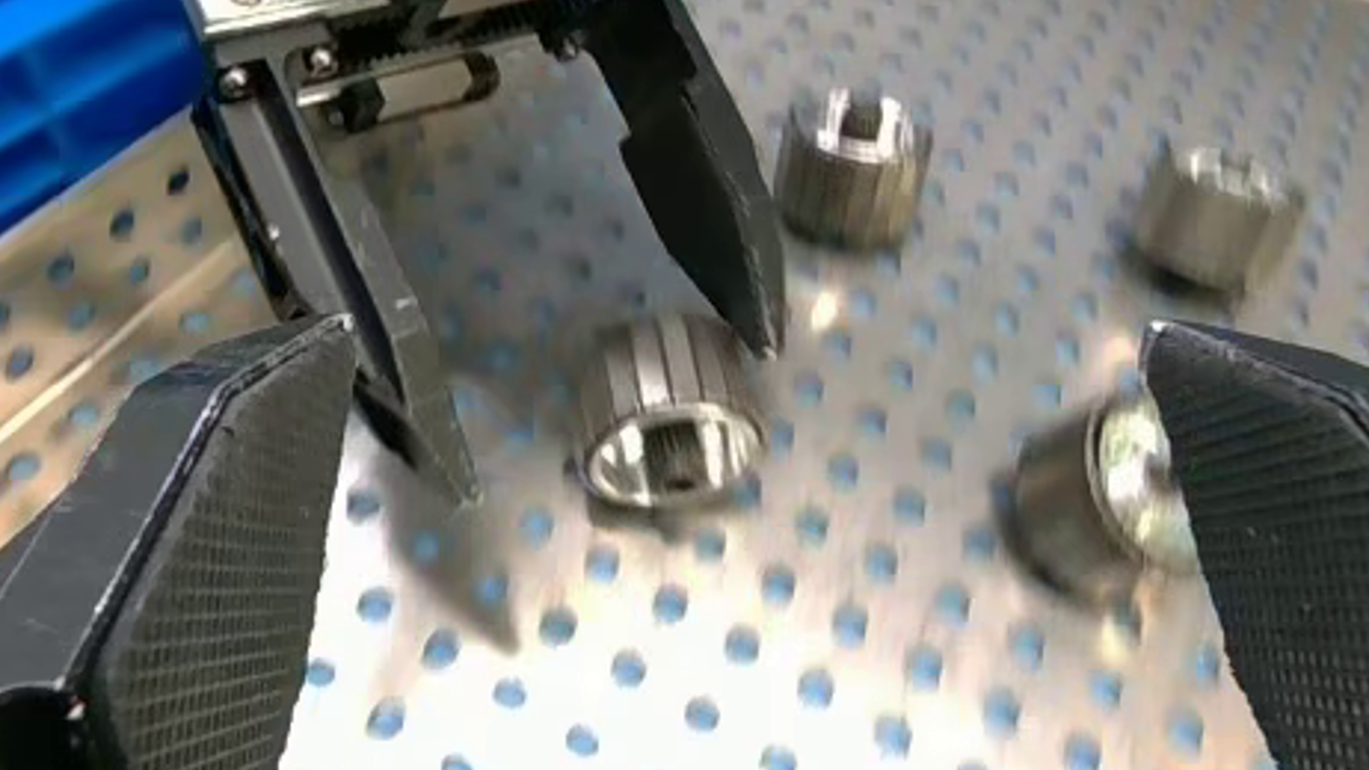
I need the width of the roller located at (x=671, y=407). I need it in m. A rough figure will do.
0.04 meters
